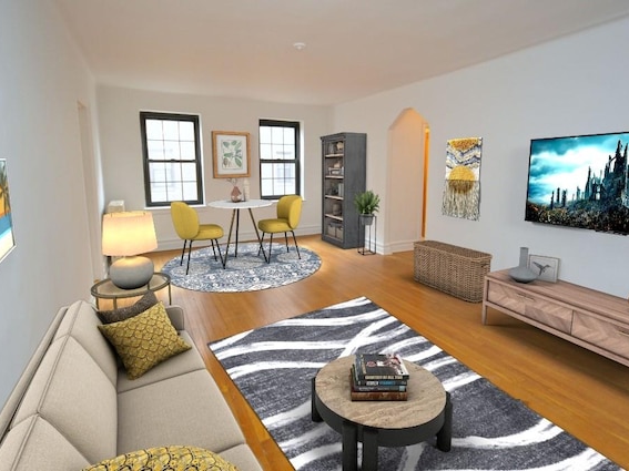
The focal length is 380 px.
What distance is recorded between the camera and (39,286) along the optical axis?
1.81 metres

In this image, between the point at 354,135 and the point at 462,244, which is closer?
the point at 462,244

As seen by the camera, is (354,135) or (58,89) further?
(354,135)

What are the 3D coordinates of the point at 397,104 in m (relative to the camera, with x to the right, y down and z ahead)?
(1.16, -1.82, 5.34)

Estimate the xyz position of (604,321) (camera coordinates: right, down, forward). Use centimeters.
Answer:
(189, 57, 251)

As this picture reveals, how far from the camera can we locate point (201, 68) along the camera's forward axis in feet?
14.0

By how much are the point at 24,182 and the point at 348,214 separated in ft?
16.0

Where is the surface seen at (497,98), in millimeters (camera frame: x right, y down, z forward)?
(1860, -1400, 3901)

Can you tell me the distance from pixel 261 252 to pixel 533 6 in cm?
443

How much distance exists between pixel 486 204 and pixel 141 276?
345cm

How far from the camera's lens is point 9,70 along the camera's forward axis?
5.16ft

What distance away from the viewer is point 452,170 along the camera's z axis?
452cm

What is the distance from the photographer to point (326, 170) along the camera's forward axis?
670cm

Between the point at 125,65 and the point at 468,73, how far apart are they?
12.4 ft

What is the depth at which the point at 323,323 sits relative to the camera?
3.42 metres

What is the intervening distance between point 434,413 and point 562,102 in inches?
118

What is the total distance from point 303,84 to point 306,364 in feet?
12.5

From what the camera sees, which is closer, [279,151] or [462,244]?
[462,244]

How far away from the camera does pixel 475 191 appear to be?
13.9 ft

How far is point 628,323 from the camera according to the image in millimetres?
2382

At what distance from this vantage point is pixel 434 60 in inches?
155

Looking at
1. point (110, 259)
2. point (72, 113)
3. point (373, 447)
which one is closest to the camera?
point (373, 447)

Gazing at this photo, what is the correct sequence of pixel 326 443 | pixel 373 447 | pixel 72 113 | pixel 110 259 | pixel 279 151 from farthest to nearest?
pixel 279 151 → pixel 110 259 → pixel 72 113 → pixel 326 443 → pixel 373 447
